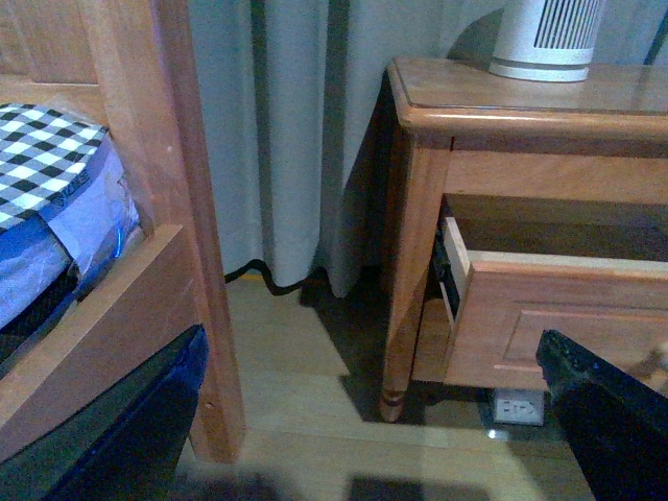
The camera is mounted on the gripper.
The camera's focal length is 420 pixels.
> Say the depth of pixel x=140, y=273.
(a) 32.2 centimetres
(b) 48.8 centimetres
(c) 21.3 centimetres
(a)
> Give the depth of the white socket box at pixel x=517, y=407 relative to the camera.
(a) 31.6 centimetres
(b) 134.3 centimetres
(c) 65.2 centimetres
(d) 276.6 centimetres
(c)
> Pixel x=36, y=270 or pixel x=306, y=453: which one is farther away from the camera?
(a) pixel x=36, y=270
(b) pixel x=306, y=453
(b)
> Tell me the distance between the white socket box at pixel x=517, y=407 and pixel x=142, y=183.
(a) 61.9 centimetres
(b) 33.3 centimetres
(a)
